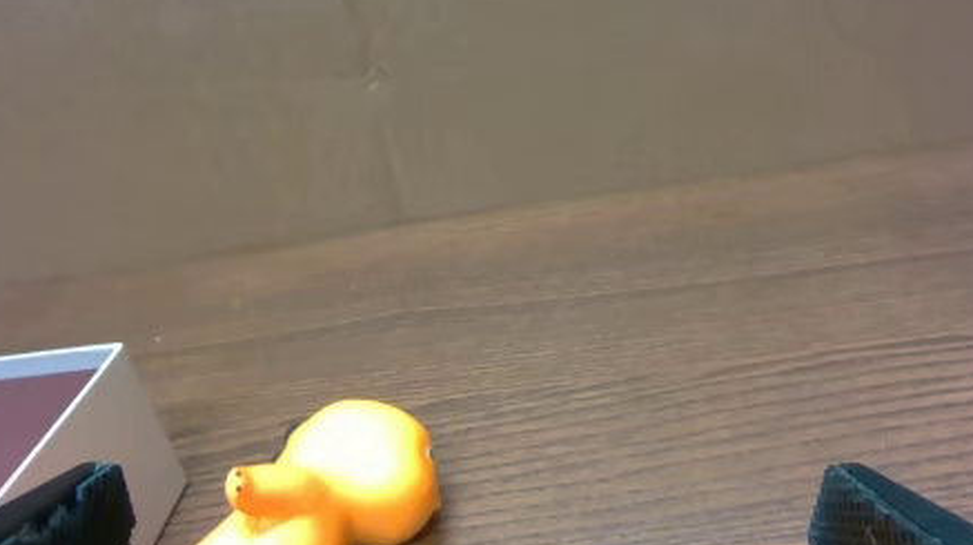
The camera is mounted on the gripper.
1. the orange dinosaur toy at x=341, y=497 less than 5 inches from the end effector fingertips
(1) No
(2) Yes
(1) No
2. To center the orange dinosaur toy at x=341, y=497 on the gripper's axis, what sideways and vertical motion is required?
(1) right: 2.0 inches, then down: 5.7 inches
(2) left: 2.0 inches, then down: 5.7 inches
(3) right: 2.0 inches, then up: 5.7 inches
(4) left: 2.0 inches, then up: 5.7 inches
(2) left: 2.0 inches, then down: 5.7 inches
